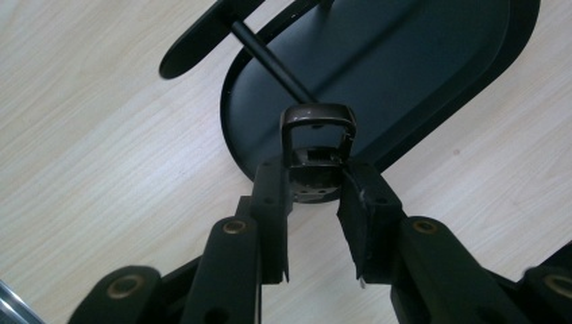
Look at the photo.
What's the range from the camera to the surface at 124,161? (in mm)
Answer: 261 mm
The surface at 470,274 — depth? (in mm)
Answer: 56 mm
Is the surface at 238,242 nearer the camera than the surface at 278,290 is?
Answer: yes
